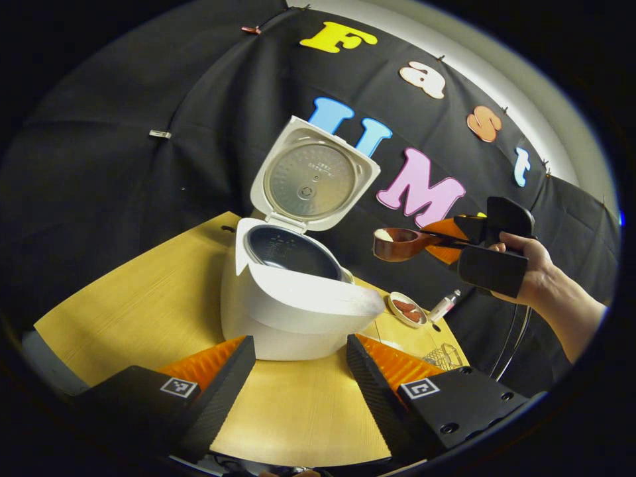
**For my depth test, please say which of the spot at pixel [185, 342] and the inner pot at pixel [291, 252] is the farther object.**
My answer is the inner pot at pixel [291, 252].

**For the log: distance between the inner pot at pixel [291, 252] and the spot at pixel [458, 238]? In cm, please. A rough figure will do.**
Best guess: 37 centimetres.

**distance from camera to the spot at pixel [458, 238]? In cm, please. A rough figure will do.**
It's 36 centimetres away.

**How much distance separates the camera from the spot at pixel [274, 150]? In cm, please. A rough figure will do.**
Roughly 37 centimetres from the viewpoint.

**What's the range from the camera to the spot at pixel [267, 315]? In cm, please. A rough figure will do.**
Roughly 21 centimetres.

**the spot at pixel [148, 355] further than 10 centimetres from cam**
yes

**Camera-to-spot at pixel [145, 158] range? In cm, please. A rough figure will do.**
The depth is 54 centimetres.

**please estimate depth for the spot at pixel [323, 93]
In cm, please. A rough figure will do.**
65 centimetres, roughly.

